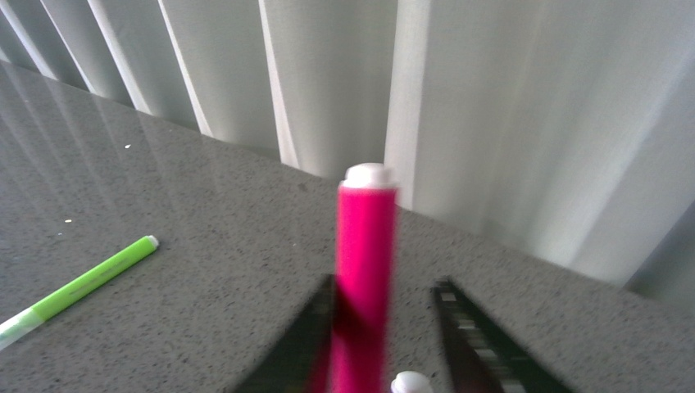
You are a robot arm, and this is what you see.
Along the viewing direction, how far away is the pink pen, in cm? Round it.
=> ~8 centimeters
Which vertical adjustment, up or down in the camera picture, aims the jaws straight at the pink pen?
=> Up
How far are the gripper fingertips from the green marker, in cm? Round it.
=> ~31 centimeters
